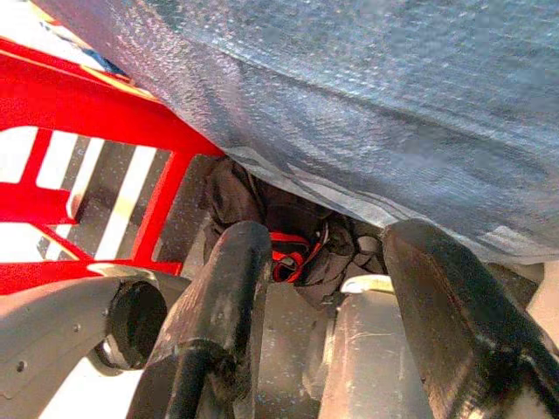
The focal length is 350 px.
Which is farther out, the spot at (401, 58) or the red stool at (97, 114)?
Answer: The red stool at (97, 114).
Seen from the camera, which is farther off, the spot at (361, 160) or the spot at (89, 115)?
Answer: The spot at (89, 115).
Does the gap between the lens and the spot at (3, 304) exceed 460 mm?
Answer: No.
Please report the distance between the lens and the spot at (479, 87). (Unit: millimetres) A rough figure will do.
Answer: 99 mm.
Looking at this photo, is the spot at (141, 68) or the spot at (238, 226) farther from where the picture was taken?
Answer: The spot at (141, 68).
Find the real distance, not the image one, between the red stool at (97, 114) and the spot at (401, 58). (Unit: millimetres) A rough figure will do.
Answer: 467 mm.
